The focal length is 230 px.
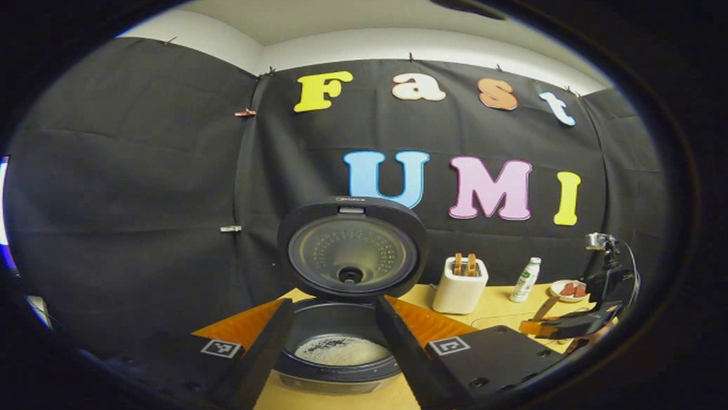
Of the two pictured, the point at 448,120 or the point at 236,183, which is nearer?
the point at 448,120

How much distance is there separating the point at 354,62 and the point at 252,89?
61.2 centimetres

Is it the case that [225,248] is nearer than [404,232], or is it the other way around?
[404,232]

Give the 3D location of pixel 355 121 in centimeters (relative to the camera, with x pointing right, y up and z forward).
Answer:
(-2.7, 40.8, 90.9)

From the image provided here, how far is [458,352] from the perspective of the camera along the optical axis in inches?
2.56

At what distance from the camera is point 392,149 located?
880 millimetres

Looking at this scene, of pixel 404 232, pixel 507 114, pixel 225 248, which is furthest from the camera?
pixel 225 248

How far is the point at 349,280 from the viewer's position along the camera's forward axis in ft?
1.246

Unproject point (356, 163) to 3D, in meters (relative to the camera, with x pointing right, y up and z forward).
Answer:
(-0.026, 0.195, 0.904)

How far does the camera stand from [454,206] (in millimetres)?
840

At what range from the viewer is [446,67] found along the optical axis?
83.5 centimetres

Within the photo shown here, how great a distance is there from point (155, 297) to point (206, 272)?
317 mm

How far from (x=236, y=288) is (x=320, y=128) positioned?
1.058m

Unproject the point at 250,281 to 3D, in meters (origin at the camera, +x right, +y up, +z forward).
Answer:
(-0.608, -0.478, 1.047)

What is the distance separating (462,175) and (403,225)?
0.644 metres

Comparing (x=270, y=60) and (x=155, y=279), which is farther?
(x=270, y=60)

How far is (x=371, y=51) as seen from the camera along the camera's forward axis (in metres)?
0.969

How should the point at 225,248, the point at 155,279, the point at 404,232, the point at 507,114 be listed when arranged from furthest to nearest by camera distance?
1. the point at 225,248
2. the point at 507,114
3. the point at 155,279
4. the point at 404,232

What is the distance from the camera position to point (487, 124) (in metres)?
0.801

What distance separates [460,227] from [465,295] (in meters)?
0.374

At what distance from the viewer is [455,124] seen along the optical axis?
2.726 ft

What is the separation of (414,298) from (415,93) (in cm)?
93.1

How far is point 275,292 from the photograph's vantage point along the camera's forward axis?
1.045 meters
